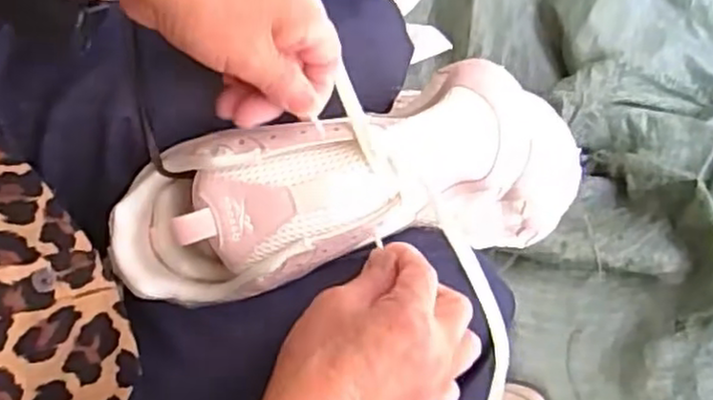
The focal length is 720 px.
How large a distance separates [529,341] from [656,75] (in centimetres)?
38.6

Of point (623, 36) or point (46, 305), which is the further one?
point (623, 36)

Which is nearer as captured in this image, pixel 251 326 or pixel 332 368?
pixel 332 368

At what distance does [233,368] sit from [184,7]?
189 mm

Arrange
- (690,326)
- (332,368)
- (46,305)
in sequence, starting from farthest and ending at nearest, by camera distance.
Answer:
(690,326) → (46,305) → (332,368)

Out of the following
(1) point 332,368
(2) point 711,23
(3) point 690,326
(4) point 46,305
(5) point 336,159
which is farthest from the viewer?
(2) point 711,23

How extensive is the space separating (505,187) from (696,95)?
63.5 cm

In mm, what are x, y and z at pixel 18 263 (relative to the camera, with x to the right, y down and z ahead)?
(-166, 32, 343)

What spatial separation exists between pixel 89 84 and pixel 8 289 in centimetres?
12.8

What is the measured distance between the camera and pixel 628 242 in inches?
33.33

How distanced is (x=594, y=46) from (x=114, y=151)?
0.694 metres

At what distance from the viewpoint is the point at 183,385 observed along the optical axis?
1.250 feet

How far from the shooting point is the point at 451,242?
427 mm

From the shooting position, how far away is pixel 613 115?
893 millimetres

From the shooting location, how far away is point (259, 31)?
31.2 cm

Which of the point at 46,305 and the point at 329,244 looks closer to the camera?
the point at 46,305

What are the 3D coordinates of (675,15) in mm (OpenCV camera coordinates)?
(414, -241, 959)

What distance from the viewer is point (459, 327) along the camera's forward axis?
361 mm

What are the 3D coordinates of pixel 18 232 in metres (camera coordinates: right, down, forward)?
(-0.170, 0.017, 0.350)

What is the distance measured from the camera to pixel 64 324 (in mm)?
354

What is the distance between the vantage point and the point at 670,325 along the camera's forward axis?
2.858 feet

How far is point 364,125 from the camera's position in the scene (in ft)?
1.287

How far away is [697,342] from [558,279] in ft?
0.530
